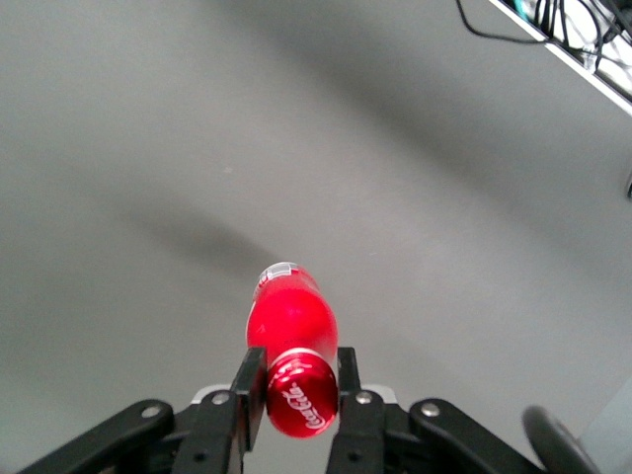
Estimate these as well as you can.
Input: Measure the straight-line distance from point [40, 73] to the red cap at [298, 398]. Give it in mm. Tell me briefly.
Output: Somewhere around 537 millimetres.
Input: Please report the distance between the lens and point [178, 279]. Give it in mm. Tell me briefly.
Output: Point [178, 279] sits about 507 millimetres away.
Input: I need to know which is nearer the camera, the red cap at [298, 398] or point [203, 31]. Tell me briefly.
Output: That would be the red cap at [298, 398].
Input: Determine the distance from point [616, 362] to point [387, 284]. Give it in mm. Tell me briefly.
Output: The distance is about 352 millimetres.
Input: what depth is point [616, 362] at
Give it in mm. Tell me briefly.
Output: Depth: 538 millimetres.
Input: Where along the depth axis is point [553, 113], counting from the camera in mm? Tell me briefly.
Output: Maybe 482 millimetres.
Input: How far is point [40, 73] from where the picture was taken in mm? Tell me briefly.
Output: Somewhere near 463 millimetres.
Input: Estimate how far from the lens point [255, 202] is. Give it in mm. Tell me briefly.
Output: Roughly 493 millimetres from the viewpoint.
